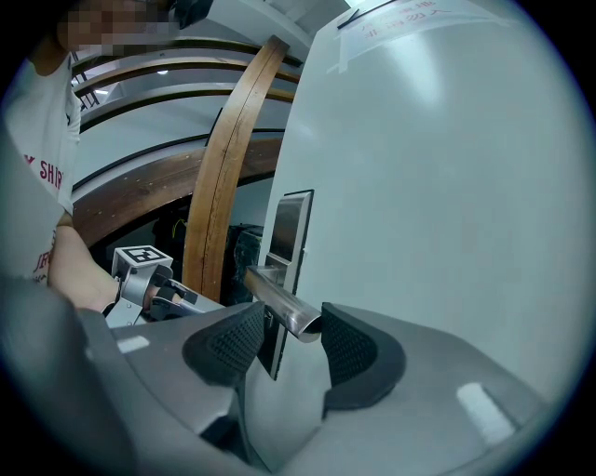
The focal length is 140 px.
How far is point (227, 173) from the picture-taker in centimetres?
49.9

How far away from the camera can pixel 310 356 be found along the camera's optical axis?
0.509 feet

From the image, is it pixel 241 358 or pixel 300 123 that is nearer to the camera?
pixel 241 358

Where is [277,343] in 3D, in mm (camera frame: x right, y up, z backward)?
(-31, -167, -188)

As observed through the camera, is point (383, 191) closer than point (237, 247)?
Yes

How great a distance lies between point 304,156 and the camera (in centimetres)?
22.5

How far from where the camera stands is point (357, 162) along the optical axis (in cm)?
15.2

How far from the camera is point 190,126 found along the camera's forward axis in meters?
1.391

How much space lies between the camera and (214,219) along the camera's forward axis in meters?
0.491

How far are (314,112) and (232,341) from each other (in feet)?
1.175

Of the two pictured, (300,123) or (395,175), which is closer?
(395,175)

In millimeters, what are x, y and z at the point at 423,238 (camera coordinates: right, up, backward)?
(106, -2, -96)

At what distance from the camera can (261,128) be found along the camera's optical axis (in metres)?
1.898

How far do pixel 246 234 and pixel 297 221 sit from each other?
3.366 feet

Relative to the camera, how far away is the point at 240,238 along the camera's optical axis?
3.810ft

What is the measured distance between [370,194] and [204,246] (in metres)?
0.551

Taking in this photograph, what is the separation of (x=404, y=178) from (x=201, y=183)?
0.576 m

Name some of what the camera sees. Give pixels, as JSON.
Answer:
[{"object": "white door", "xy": [438, 185]}, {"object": "lever handle", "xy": [277, 302]}]
